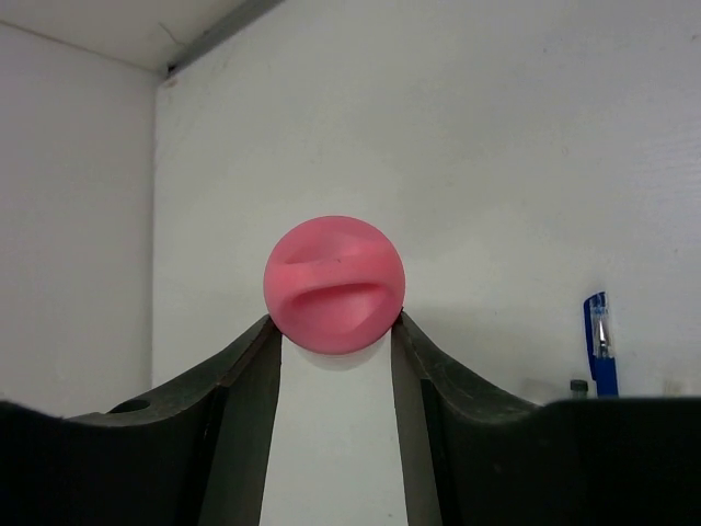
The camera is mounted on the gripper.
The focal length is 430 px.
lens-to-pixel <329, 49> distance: 0.396 m.
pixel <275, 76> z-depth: 0.451 m.
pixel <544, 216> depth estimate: 0.263 m.
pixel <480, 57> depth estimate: 0.292 m.
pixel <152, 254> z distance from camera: 0.662 m.
